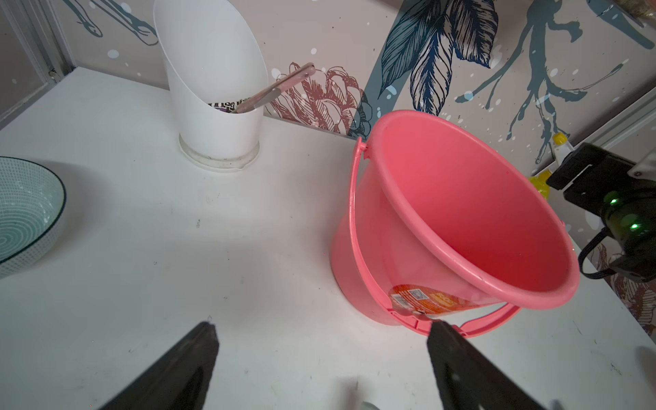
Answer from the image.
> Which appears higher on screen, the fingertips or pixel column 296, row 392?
The fingertips
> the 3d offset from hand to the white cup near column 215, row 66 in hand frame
Left 5.8 inches, then up 3.9 inches, then forward 11.7 inches
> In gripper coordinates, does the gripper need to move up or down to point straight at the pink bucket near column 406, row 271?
Down
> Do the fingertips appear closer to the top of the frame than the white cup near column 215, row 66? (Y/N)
N
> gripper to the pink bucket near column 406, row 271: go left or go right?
Right
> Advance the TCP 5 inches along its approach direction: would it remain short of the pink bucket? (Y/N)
N
